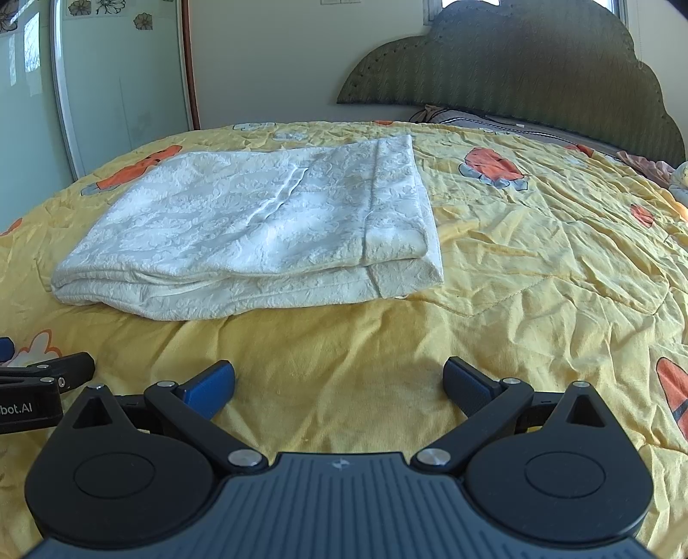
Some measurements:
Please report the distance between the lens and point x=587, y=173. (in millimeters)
424 millimeters
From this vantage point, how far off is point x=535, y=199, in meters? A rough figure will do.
0.31 meters
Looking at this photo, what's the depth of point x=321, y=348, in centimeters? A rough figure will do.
16 centimeters
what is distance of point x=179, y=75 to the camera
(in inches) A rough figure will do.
45 inches
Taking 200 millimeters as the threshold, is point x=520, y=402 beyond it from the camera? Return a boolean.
False
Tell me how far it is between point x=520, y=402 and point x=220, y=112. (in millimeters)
1695 millimeters
